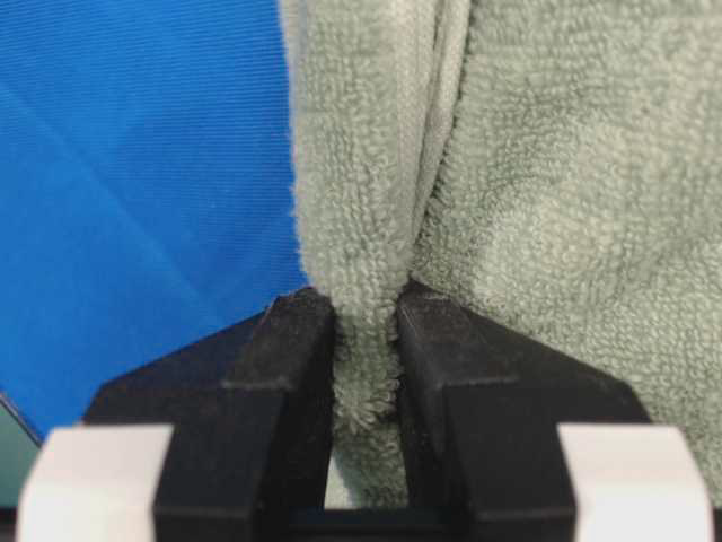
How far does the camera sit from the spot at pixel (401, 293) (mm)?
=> 141mm
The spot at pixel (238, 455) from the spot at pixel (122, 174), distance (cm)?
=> 18.4cm
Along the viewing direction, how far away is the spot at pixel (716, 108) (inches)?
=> 5.0in
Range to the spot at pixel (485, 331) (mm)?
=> 118mm
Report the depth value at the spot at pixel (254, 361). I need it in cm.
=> 10.1cm
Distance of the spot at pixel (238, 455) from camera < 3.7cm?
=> no
